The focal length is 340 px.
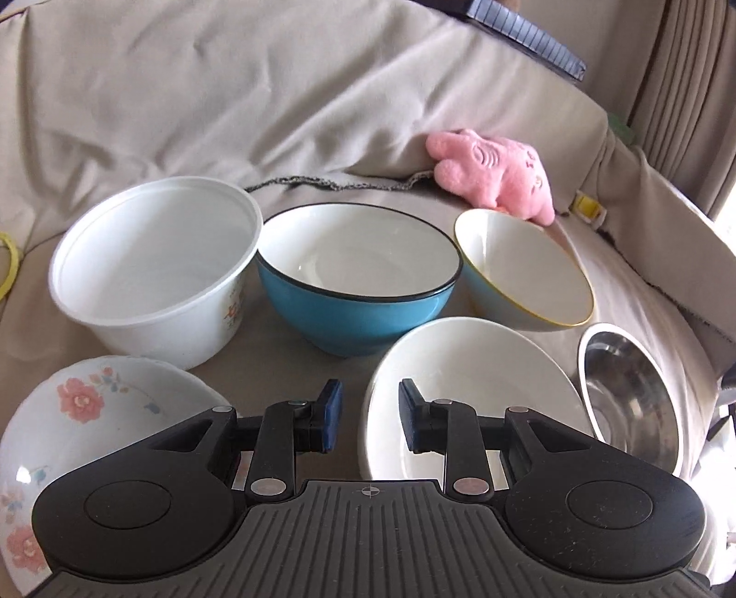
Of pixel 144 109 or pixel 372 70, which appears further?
pixel 372 70

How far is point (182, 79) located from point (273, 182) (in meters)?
0.174

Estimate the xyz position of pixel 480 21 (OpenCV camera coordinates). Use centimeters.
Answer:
(16.1, -40.8, 35.5)

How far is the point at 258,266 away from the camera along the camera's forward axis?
0.197 m

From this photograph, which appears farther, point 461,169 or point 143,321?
point 461,169

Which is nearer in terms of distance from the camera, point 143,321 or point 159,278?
point 143,321

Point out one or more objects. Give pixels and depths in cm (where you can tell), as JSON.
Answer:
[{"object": "white plastic bowl", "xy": [152, 272], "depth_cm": 24.5}, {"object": "floral plate", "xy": [92, 414], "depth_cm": 14.3}, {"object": "yellow-rimmed bowl", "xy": [520, 267], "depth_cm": 33.8}, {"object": "blue bowl", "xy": [354, 295]}]

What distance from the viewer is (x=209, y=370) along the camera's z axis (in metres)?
0.211

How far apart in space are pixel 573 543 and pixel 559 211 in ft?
2.322

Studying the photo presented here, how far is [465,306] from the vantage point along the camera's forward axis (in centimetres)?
32.2

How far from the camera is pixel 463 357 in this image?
213mm

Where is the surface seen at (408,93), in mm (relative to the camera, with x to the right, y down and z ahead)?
(54, -288, 409)

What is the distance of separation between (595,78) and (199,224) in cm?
126.9

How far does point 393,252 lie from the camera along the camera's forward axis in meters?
0.269

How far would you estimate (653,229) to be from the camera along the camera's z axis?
540mm

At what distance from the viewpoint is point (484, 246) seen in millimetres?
336

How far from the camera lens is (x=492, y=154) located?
456 mm

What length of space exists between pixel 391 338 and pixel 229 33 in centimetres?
36.3
